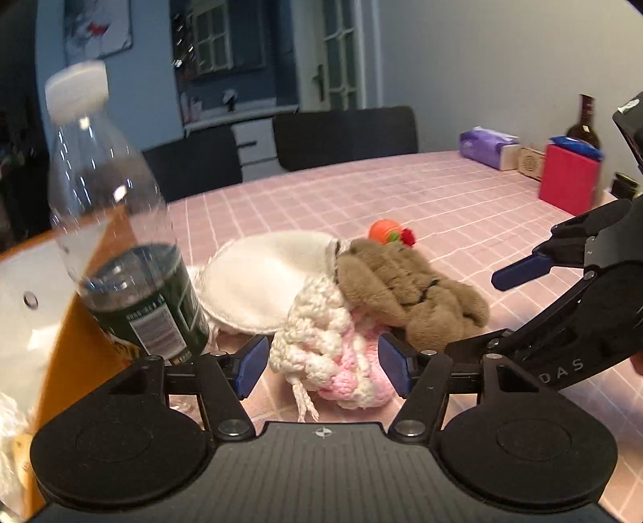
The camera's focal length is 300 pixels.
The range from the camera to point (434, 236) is 15 in.
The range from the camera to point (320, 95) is 68 in.
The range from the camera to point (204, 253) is 15 in.
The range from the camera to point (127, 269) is 4 in.
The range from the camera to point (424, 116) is 37 in.
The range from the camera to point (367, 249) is 9 in.
